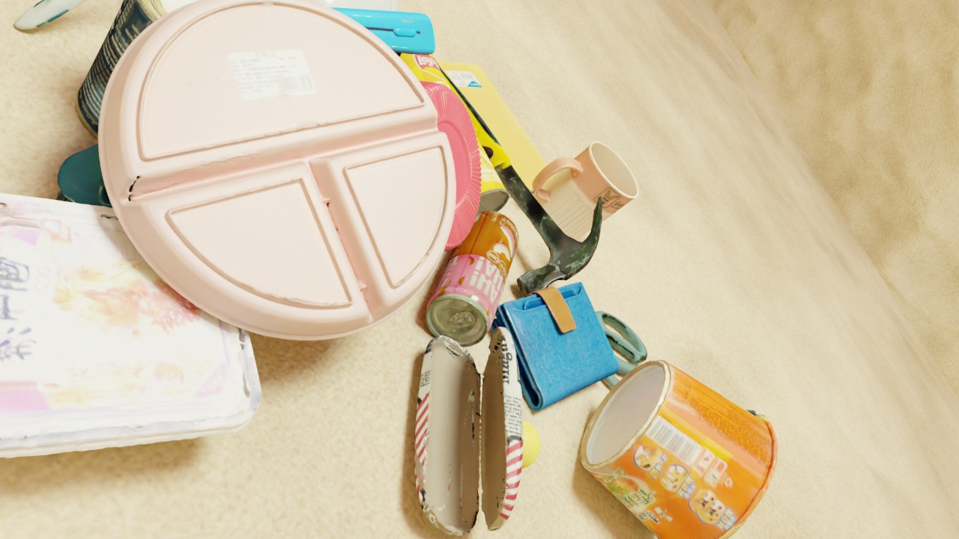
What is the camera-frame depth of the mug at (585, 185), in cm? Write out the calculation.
Edge pixels: (549, 215), (620, 158)
Physical size across the line of sight ≈ 10.9 cm
Apparent size = sqrt((620 - 549)^2 + (215 - 158)^2) = 91 px
Focal length ≈ 690 px
Depth = focal length * physical size / apparent size = 690 * 10.9 / 91 = 82.6 cm
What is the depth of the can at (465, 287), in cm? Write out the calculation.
Edge pixels: (495, 211), (452, 339)
Physical size across the line of sight ≈ 12.5 cm
Apparent size = sqrt((495 - 452)^2 + (339 - 211)^2) = 135 px
Depth = focal length * physical size / apparent size = 690 * 12.5 / 135 = 63.9 cm
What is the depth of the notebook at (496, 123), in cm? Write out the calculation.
Edge pixels: (441, 61), (532, 188)
Physical size across the line of sight ≈ 19.9 cm
Apparent size = sqrt((532 - 441)^2 + (188 - 61)^2) = 156 px
Depth = focal length * physical size / apparent size = 690 * 19.9 / 156 = 88.0 cm
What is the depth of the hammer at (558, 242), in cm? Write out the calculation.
Edge pixels: (451, 62), (534, 292)
Physical size across the line of sight ≈ 27.0 cm
Apparent size = sqrt((534 - 451)^2 + (292 - 62)^2) = 245 px
Depth = focal length * physical size / apparent size = 690 * 27.0 / 245 = 76.0 cm
